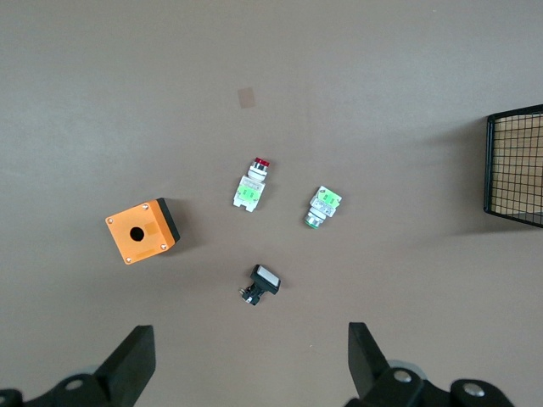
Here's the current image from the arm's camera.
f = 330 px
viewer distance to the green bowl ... not visible
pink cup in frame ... false
the red button camera distance ... 19.9 in
distance from camera to point [165, 329] ... 22.7 in
